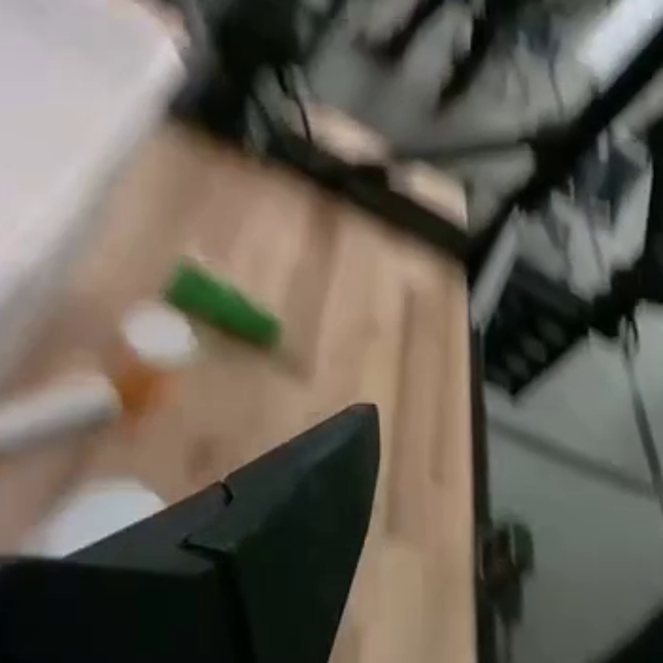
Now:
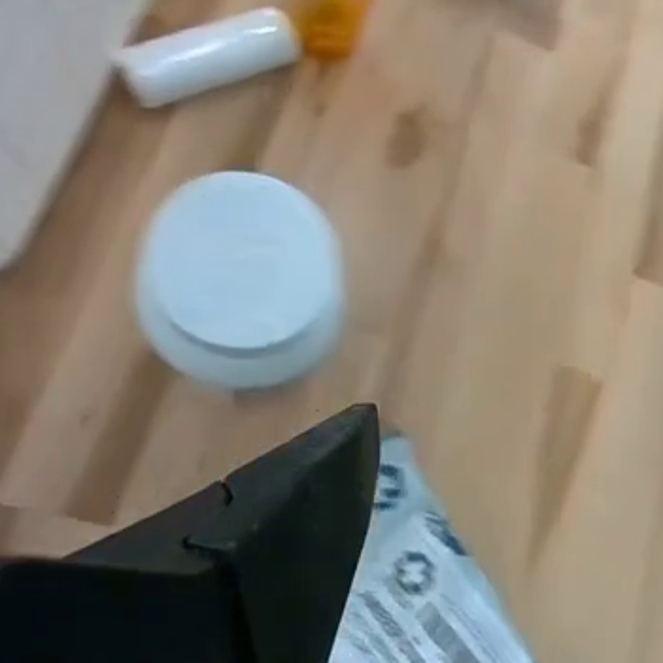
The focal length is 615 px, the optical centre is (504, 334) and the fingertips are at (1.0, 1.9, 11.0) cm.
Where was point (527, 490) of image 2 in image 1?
out of view
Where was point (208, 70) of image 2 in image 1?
[44, 421]
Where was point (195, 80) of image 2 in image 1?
[33, 429]
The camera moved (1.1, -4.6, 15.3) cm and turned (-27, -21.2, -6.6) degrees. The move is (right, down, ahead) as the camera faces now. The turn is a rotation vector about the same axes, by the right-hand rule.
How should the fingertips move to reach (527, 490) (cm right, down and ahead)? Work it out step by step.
Same point in image 1: out of view, so can't triangulate
Depth by eye ≈ 32.8 cm
Right of the camera = (x − centre x) × depth / focal length = (527 − 504) × 32.8 / 615 = 1.2 cm
Down from the camera = (y − centre y) × depth / focal length = (490 − 334) × 32.8 / 615 = 8.3 cm
Offset = (right, down, depth) − fingertips = (1.2, 8.3, 32.8) − (1.0, 1.9, 11.0) = (0.2, 6.4, 21.8) cm
Is that point where the fingertips would close? no
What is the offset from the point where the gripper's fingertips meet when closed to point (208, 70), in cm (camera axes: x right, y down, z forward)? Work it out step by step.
Same point in image 1: (44, 421)
Lens distortion: small
Corrected for the turn = (44, 421) rotated by (27, 21.2, 6.6) degrees = (328, 95)
Shift in x = 328 − 208 = 120 px
Pixels from centre = 328 − 504 = -176 px
Depth = (focal length × move right − pixels from centre × move ahead) / shift = (615 × 1.1 − (-176) × 15.3) / 120 = (676.5 − (-2692.8)) / 120 = 3369.3 / 120 = 28.1 cm
Right of the camera ≈ -13.7 cm
Down from the camera ≈ -12.2 cm
Offset = (right, down, depth) − fingertips = (-13.7, -12.2, 28.1) − (1.0, 1.9, 11.0) = (-14.7, -14.1, 17.1) cm
Is that point where the fingertips would close? no
